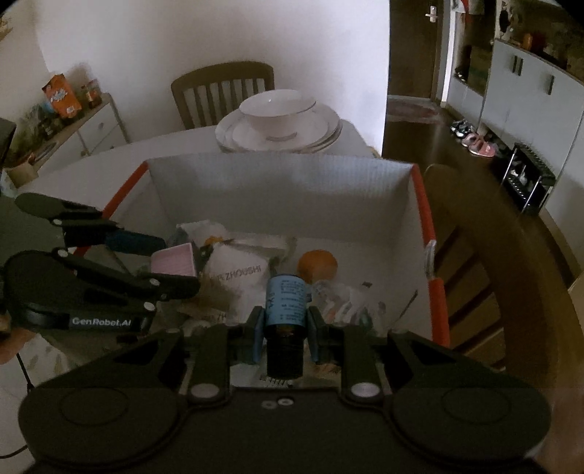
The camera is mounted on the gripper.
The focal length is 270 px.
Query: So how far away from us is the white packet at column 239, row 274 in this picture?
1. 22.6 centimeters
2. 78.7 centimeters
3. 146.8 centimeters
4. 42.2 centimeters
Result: 1
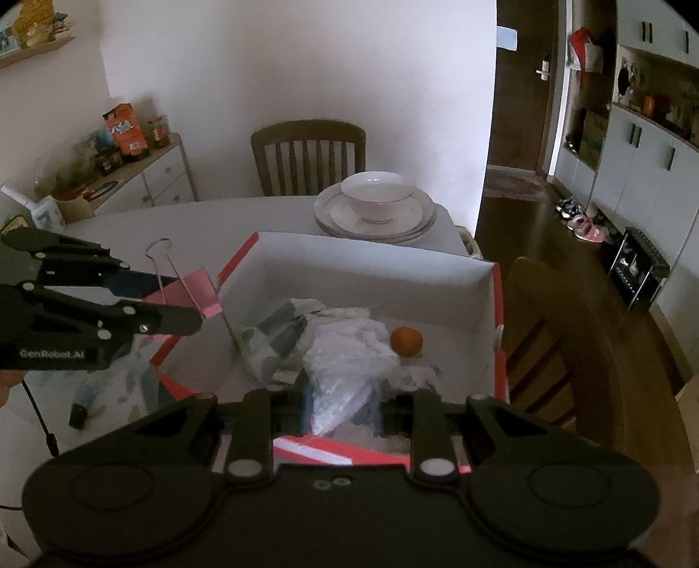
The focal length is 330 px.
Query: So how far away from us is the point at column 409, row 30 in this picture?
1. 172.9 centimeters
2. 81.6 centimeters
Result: 2
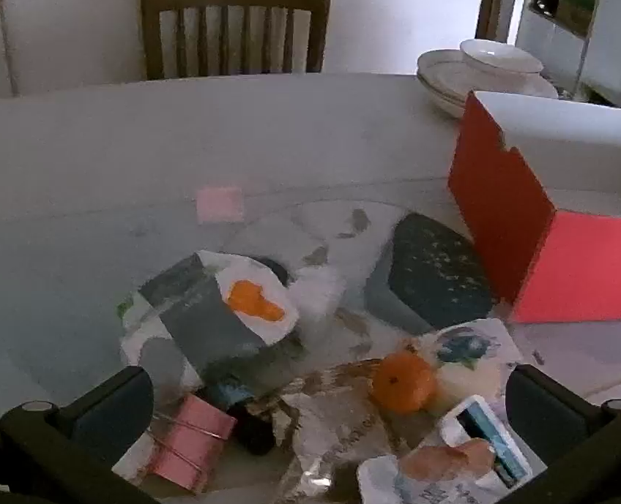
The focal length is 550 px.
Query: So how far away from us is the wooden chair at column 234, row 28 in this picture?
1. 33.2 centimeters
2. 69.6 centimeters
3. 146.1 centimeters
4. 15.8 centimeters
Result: 3
